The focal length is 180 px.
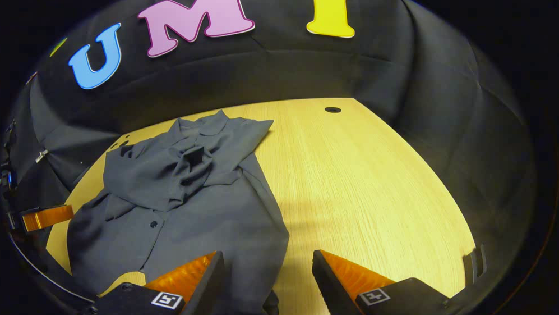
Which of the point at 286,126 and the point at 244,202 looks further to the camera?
the point at 286,126

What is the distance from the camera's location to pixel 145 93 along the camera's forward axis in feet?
1.73

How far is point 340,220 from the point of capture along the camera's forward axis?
23.9cm

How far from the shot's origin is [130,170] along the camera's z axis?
0.26 metres

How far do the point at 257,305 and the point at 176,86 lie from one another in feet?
2.44

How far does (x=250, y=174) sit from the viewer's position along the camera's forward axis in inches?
12.10

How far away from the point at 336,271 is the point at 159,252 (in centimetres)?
24.8

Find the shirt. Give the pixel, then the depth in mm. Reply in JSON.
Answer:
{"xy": [183, 202], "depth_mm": 276}

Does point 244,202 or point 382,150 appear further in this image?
point 382,150

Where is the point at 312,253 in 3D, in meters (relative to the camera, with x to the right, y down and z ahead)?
(0.046, 0.138, 0.200)

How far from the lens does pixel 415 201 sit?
24.0cm

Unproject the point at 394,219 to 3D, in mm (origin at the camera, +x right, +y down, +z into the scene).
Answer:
(181, 99, 223)

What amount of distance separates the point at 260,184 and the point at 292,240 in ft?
0.35

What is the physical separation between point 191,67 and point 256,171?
1.673 ft

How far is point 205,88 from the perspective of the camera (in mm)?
594

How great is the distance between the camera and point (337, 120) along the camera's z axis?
51.5cm

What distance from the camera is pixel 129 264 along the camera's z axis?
0.538 feet

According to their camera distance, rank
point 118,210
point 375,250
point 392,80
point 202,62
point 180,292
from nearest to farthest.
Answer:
point 180,292 < point 375,250 < point 118,210 < point 202,62 < point 392,80
